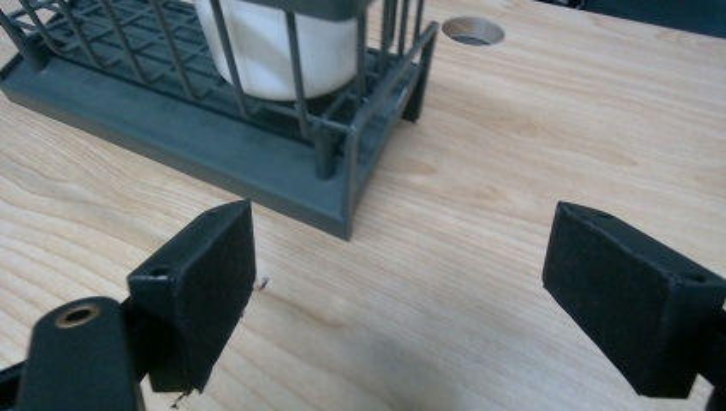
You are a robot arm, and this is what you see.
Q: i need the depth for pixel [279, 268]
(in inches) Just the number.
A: 6.1
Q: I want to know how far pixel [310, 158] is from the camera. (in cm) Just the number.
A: 17.0
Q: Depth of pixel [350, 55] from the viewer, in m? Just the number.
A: 0.136
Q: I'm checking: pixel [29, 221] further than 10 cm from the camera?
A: yes
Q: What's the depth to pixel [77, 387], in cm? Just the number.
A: 4.6
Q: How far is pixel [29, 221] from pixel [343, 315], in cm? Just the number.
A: 15.0
